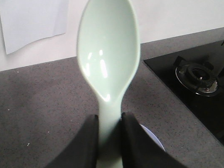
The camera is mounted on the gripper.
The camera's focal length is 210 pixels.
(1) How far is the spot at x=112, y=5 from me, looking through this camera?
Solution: It's about 13.7 centimeters away.
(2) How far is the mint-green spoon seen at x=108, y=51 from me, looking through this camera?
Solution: It's about 13.4 centimeters away.
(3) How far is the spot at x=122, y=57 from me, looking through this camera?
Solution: It's about 13.2 centimeters away.
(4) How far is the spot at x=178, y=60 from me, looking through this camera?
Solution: It's about 79.6 centimeters away.
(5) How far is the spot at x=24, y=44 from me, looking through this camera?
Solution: It's about 56.3 centimeters away.
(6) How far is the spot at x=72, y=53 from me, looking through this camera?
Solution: It's about 73.2 centimeters away.
